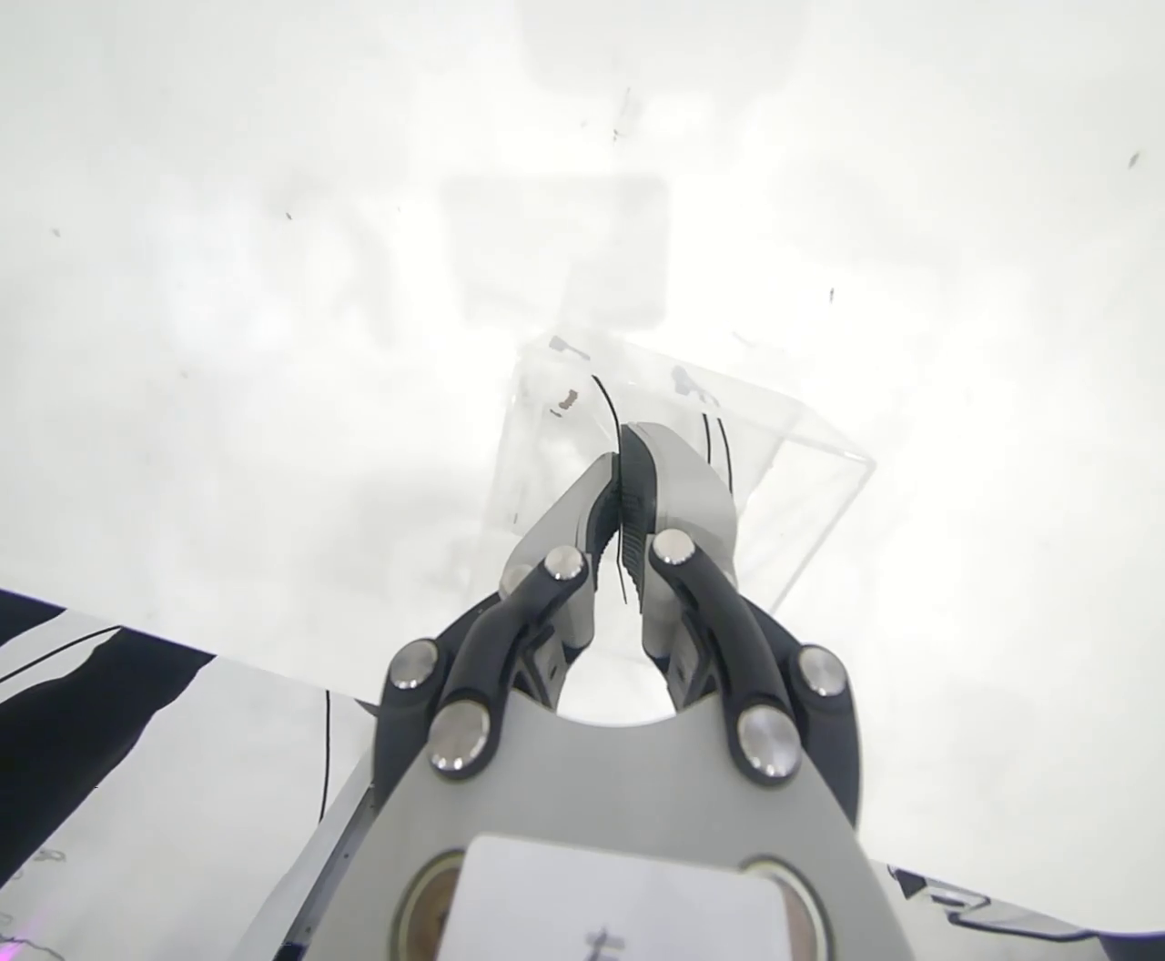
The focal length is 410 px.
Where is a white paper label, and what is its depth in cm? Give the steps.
Pixel: (528, 899)
Edge pixels: (454, 897), (781, 897)
Size in the image = 781 - 454 = 327 px
Physical size ≈ 3.6 cm
Depth = focal length * physical size / size in the image = 410 * 3.6 / 327 = 4.5 cm
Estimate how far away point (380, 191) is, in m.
0.118
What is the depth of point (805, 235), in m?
0.117
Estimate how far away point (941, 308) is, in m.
0.123
